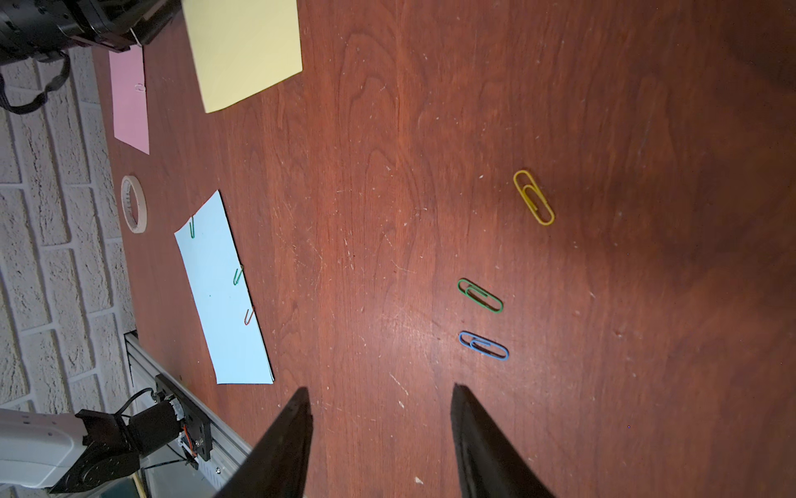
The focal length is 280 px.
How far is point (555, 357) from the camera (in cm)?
14.5
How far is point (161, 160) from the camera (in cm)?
39.0
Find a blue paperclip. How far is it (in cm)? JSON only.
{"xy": [479, 343], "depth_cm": 16.6}
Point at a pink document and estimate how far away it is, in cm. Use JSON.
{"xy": [128, 90], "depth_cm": 42.0}
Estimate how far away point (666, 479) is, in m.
0.128
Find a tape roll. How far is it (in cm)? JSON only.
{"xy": [131, 184], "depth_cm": 45.1}
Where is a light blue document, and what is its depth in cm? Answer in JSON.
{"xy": [236, 346], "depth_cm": 33.8}
